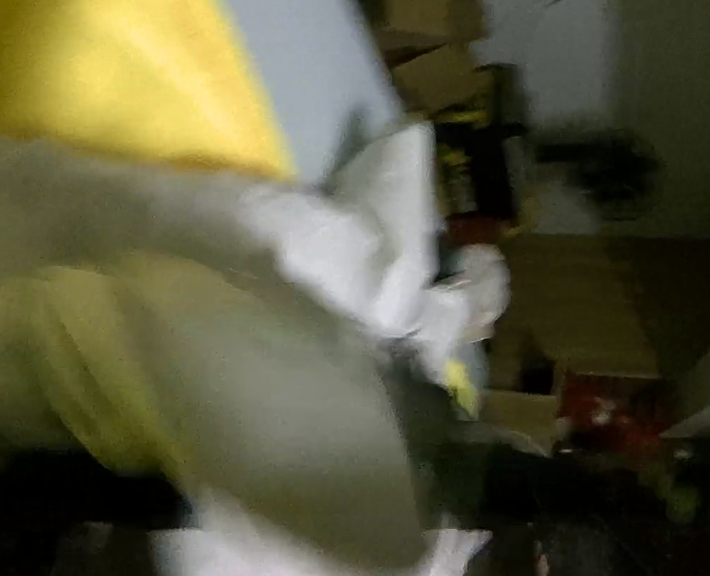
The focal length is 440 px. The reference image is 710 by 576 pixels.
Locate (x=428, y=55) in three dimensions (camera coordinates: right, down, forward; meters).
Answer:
(0.218, -0.648, 1.102)

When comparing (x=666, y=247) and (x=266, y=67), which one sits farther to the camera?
(x=666, y=247)

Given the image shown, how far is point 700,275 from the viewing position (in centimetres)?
209.8

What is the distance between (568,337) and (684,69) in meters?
1.512

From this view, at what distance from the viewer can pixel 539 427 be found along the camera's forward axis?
1808 millimetres

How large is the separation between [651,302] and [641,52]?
1.415 meters

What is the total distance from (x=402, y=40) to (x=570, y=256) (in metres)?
1.936

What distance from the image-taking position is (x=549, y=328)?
2296mm

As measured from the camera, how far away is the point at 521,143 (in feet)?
5.196

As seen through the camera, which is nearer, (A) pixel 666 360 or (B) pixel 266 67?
(B) pixel 266 67

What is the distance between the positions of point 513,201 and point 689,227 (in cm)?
150.2

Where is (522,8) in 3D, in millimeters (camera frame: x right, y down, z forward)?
(713, -1113, 1433)

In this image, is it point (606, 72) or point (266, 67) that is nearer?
point (266, 67)

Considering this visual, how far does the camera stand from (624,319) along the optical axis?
216.9cm

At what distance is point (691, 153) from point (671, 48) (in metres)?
0.652

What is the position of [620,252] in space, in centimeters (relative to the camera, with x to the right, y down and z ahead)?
(167.0, -17.9, 238.9)

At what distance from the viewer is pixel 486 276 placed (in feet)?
2.045

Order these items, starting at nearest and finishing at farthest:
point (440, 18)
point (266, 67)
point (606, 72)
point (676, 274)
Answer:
point (266, 67) < point (440, 18) < point (606, 72) < point (676, 274)

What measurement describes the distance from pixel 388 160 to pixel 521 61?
1.828m

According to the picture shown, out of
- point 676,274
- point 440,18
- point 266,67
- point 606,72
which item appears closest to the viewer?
point 266,67

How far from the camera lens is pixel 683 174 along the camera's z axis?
183.6cm

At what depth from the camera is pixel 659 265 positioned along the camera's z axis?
224.2cm

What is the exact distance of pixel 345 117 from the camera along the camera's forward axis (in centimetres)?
30.1
